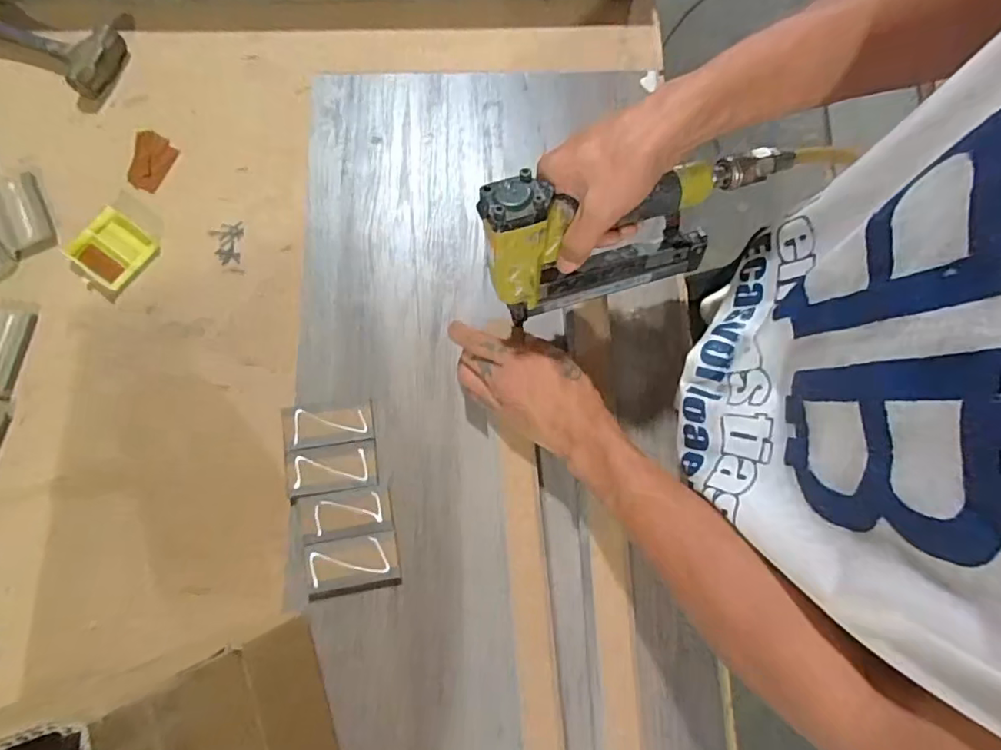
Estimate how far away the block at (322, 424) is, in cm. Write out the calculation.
Edges: (283, 430), (372, 417)
Physical size ≈ 8.1 cm
Size in the image = √((372 - 283)² + (430 - 417)²) = 90 px
Focal length ≈ 550 px
Distance from the camera = focal length × physical size / size in the image = 550 × 8.1 / 90 = 49.5 cm
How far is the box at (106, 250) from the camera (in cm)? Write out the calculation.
Edges: (139, 225), (88, 279)
Physical size ≈ 7.3 cm
Size in the image = √((139 - 88)² + (279 - 225)²) = 74 px
Distance from the camera = focal length × physical size / size in the image = 550 × 7.3 / 74 = 54.3 cm
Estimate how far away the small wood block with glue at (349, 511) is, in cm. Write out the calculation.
Edges: (296, 522), (391, 506)
Physical size ≈ 8.4 cm
Size in the image = √((391 - 296)² + (522 - 506)²) = 96 px
Distance from the camera = focal length × physical size / size in the image = 550 × 8.4 / 96 = 48.1 cm
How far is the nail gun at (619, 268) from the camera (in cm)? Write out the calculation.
Edges: (489, 254), (682, 192)
Physical size ≈ 15.8 cm
Size in the image = √((682 - 489)² + (254 - 192)²) = 203 px
Distance from the camera = focal length × physical size / size in the image = 550 × 15.8 / 203 = 42.8 cm
